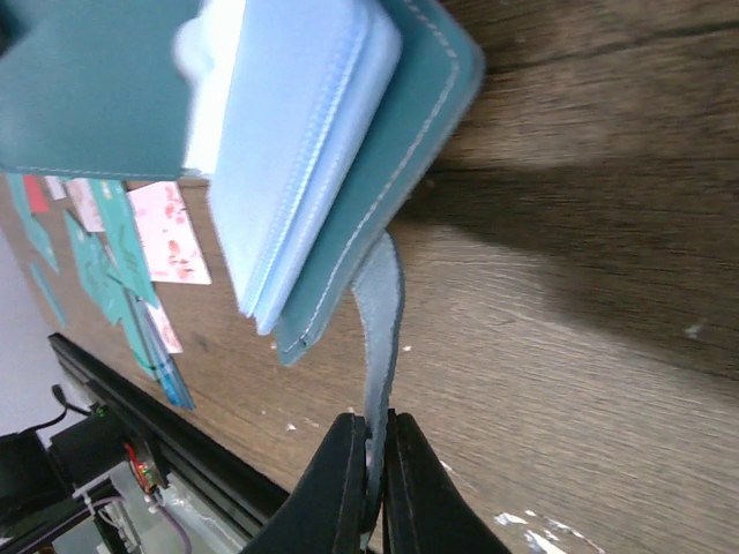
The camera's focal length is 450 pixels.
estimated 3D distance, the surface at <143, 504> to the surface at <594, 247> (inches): 29.2
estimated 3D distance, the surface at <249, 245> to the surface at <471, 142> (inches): 2.5
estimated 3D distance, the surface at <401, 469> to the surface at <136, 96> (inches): 5.2
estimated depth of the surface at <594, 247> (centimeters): 9.3
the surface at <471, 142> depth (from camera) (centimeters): 10.2
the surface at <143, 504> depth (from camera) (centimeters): 64.3
